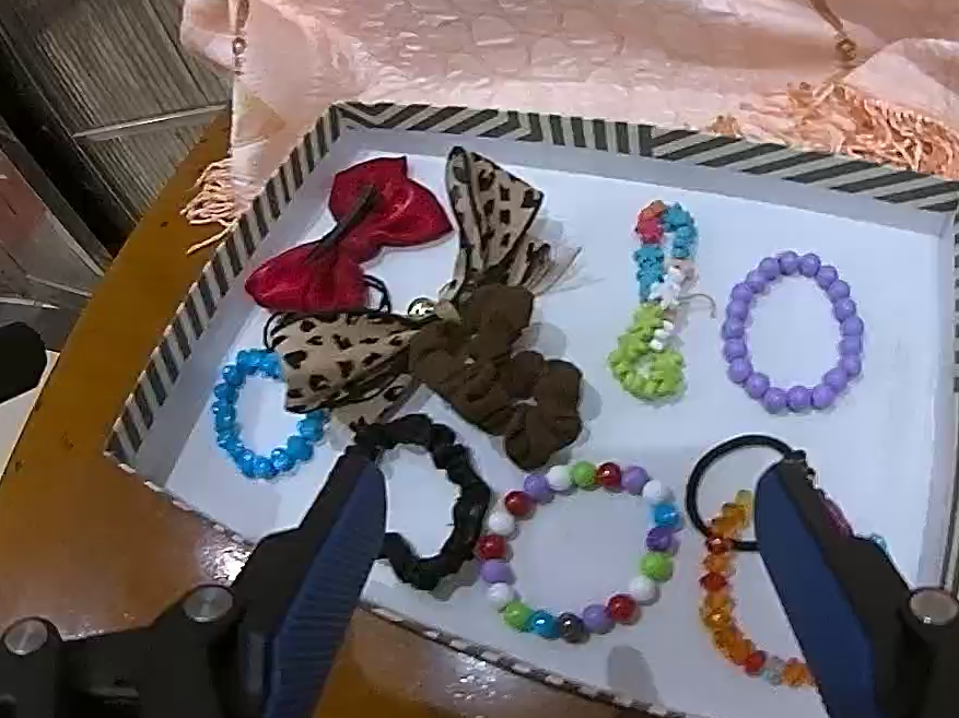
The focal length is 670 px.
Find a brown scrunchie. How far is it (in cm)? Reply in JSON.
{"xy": [524, 399], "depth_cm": 24.8}
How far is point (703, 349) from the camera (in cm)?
26.6
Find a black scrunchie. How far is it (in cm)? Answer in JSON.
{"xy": [420, 572], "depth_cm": 21.9}
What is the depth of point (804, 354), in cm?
25.6
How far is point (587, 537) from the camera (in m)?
0.229
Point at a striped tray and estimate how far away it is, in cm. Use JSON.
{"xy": [895, 454], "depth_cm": 22.5}
